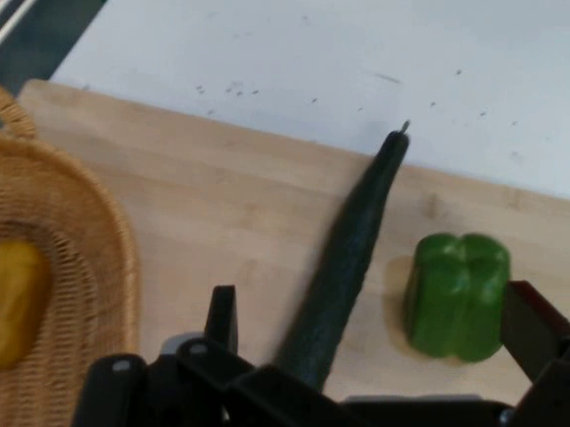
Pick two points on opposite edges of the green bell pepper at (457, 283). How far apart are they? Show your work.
Actual size ≈ 8.5 cm
Opposite edges: (448, 356), (463, 235)
Apparent size = √((463 − 448)² + (356 − 235)²) = 122 px
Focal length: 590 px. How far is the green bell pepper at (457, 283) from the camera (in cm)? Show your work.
Distance = focal length × actual size / apparent size = 590 × 8.5 / 122 = 41.1 cm
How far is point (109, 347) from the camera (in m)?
0.433
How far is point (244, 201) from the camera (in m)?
0.500
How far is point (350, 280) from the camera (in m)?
0.434
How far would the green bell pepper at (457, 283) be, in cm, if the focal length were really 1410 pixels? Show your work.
Distance = focal length × actual size / apparent size = 1410 × 8.5 / 122 = 98.2 cm
